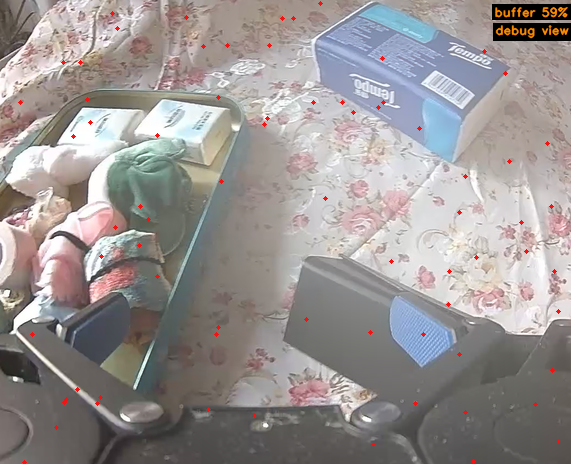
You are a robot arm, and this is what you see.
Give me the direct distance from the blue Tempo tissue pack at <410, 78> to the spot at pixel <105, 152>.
The direct distance between the blue Tempo tissue pack at <410, 78> and the spot at pixel <105, 152> works out to 24.7 centimeters.
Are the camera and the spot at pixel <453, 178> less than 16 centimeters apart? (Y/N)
N
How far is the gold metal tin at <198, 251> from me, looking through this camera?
Looking through the camera, the gold metal tin at <198, 251> is about 26.4 centimeters away.
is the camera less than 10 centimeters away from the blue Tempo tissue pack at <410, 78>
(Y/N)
N
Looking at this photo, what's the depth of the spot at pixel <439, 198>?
The spot at pixel <439, 198> is at a depth of 30.5 centimeters.
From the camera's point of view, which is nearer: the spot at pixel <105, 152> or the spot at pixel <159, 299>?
Between the spot at pixel <105, 152> and the spot at pixel <159, 299>, the one that comes first in depth is the spot at pixel <159, 299>.
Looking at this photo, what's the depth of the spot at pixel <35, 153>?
From the lens, the spot at pixel <35, 153> is about 29.1 centimeters away.
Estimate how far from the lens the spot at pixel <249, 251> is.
The distance from the camera to the spot at pixel <249, 251> comes out to 30.8 centimeters.
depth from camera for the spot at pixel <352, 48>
In camera coordinates, the spot at pixel <352, 48> has a depth of 31.8 centimeters.
